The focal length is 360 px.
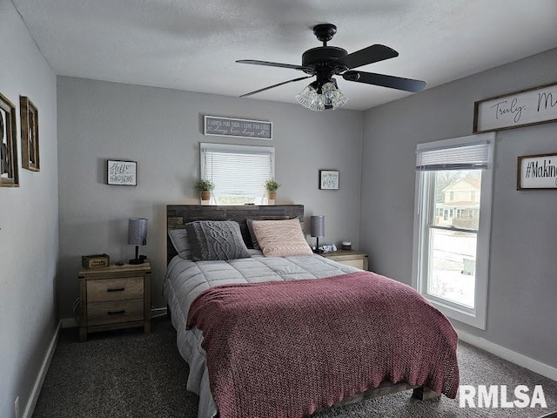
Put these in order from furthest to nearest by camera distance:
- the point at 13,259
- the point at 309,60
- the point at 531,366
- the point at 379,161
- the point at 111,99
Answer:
the point at 379,161, the point at 111,99, the point at 531,366, the point at 309,60, the point at 13,259

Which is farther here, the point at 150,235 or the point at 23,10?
the point at 150,235

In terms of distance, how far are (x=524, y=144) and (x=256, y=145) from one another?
2.66m

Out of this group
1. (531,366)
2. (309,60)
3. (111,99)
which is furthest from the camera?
(111,99)

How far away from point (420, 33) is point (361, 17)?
1.67ft

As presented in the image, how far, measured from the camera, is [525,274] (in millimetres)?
2936

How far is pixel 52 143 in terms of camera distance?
327 centimetres

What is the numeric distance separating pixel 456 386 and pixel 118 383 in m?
2.33

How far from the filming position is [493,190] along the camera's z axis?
3180 mm

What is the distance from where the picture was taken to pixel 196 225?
3615 millimetres

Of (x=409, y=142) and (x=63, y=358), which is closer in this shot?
(x=63, y=358)

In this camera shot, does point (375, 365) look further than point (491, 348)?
No

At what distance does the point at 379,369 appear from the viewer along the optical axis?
6.98 ft

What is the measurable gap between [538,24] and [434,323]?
6.74ft

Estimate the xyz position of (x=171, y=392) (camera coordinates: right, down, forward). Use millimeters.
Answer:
(-739, 1260, 2465)

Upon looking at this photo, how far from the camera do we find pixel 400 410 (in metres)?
2.31

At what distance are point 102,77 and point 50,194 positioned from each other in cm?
126

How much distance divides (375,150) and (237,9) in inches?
116

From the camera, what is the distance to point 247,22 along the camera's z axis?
236cm

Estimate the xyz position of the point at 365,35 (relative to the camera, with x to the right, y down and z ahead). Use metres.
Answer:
(0.62, -1.22, 2.52)

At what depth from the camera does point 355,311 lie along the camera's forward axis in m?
2.14

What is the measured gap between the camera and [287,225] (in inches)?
157

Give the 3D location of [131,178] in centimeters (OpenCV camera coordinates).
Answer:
(-154, -32, 377)
